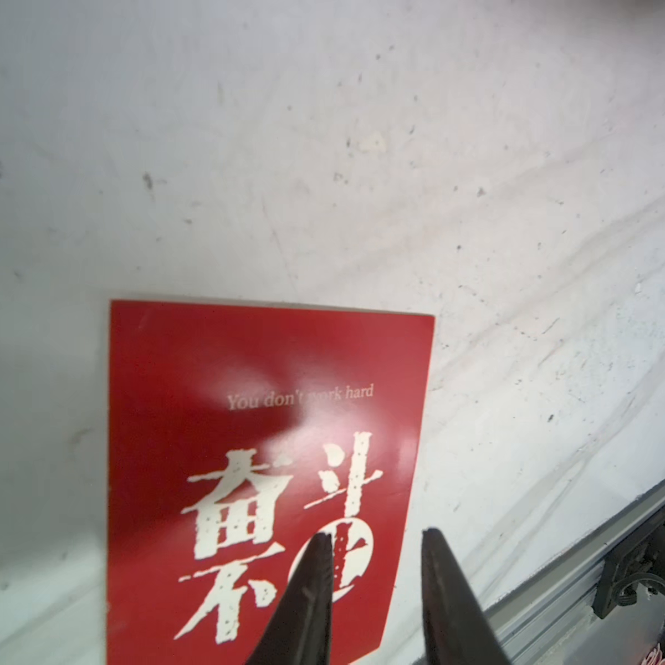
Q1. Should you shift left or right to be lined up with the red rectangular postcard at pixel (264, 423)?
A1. Should be left.

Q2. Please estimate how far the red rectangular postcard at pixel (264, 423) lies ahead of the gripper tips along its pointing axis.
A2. Close to 1.0 inches.

